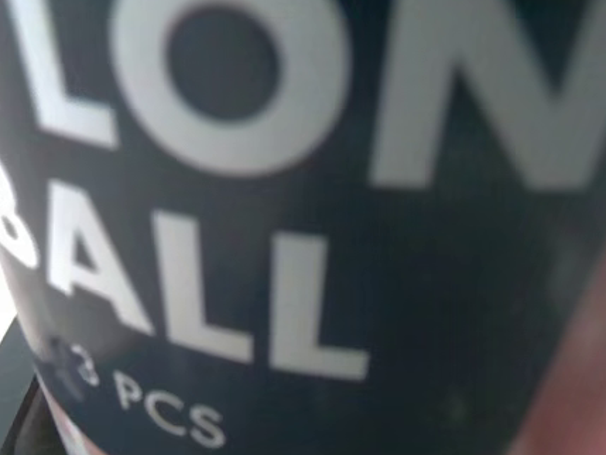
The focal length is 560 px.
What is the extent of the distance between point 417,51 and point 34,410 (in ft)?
0.174

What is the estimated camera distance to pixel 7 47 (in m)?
0.044

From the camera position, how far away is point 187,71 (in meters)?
0.040

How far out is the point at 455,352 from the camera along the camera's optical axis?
48 mm

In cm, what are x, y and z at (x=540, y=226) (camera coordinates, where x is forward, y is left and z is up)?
(4.4, -1.8, 0.0)

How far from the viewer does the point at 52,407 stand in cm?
5.7

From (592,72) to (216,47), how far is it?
26mm

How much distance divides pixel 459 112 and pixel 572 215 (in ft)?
0.043

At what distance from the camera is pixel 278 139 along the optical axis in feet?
0.135

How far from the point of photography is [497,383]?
0.051 meters

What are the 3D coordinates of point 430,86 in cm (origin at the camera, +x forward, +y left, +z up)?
(3.9, -0.8, 0.9)

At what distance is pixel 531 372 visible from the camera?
5.1 cm

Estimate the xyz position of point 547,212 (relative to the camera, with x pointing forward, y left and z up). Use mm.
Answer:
(44, -18, 1)

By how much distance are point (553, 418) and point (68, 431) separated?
0.162ft

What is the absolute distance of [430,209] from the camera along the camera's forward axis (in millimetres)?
42

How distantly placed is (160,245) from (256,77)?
0.017 meters

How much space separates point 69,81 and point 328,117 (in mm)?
21

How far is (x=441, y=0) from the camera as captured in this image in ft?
0.120
